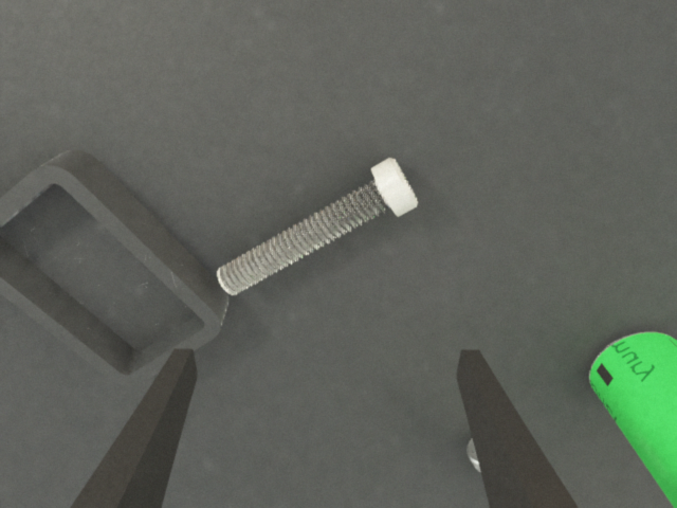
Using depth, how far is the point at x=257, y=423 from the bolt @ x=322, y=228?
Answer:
15.3 centimeters
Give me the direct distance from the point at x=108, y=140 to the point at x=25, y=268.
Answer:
7.9 centimeters
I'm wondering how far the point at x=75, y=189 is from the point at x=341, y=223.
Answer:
11.2 centimeters
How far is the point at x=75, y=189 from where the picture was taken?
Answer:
19.5 centimeters
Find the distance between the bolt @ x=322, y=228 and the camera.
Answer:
21.1 centimeters
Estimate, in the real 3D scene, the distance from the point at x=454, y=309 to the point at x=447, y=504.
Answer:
17.4 centimeters
